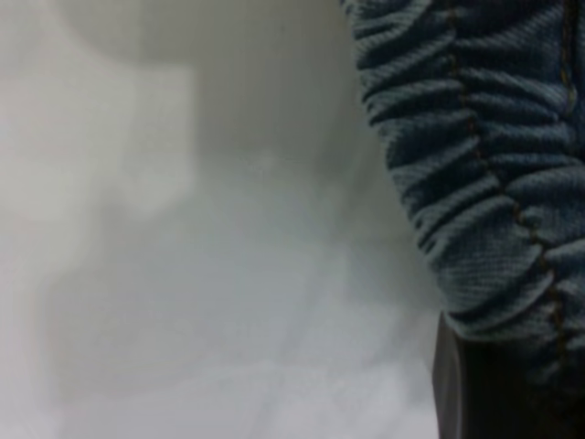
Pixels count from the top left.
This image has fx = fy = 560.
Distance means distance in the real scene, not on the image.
As the crow flies, the spot at pixel column 456, row 365 to the spot at pixel column 547, row 390 is 1.9 cm.
The picture puts the spot at pixel column 547, row 322 at a depth of 11.3 cm.
Of the spot at pixel column 497, row 422 and the spot at pixel column 547, row 390, nearest the camera position is the spot at pixel column 497, row 422.
Measured from the camera, the closer of the spot at pixel column 525, row 412 and the spot at pixel column 517, row 309 is the spot at pixel column 525, row 412.
By my estimate, the spot at pixel column 559, row 383 is 10.2 cm from the camera.
Measured from the camera, the spot at pixel column 456, row 365 is 10.3 cm away.
